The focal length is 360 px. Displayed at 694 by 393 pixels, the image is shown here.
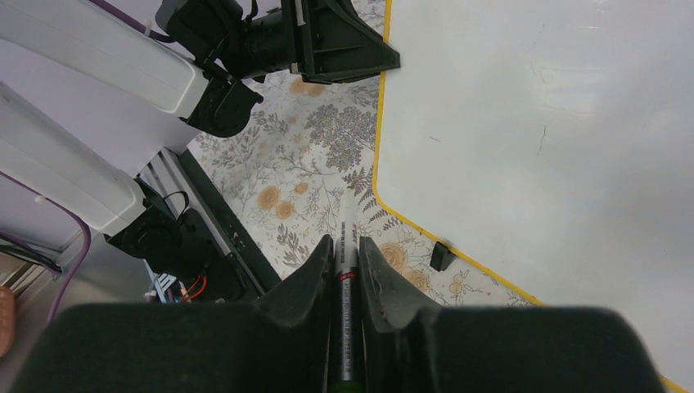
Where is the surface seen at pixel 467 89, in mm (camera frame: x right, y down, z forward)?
(91, -86, 273)

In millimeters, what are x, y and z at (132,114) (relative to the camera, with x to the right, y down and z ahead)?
(-392, -156, 632)

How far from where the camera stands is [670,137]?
0.634ft

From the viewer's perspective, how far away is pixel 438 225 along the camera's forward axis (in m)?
0.355

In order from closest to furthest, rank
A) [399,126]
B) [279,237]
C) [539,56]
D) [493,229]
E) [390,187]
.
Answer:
[539,56] < [493,229] < [399,126] < [390,187] < [279,237]

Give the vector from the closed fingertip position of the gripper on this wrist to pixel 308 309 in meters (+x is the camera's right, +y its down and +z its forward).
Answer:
(-0.008, 0.004, -0.077)

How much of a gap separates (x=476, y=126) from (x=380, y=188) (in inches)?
5.76

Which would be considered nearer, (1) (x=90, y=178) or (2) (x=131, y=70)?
(2) (x=131, y=70)

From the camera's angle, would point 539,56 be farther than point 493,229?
No

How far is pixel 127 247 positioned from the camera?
15.64 inches

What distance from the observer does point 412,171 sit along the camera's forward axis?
355mm

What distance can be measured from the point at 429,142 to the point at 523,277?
0.469 ft

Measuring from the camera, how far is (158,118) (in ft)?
2.172

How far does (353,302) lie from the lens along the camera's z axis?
0.108 metres

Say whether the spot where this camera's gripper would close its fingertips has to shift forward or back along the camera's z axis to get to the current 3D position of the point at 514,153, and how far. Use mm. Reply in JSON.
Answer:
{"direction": "forward", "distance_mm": 116}

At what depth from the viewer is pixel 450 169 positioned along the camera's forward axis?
317 mm

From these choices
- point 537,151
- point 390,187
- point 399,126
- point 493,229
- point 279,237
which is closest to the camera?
point 537,151

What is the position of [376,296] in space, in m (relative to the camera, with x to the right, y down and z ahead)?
(0.006, 0.022, 0.082)

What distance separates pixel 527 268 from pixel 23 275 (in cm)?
88.9

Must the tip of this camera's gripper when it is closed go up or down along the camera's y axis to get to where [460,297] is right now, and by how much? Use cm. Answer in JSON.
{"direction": "down", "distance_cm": 7.9}

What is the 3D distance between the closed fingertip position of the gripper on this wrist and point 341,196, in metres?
0.318

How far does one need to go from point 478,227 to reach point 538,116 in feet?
0.370

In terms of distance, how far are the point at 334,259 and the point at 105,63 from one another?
0.300 m

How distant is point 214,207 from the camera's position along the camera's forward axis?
565 mm

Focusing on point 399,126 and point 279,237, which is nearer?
point 399,126

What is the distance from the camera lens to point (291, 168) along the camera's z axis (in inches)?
20.81

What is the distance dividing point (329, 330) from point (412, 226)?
0.299m
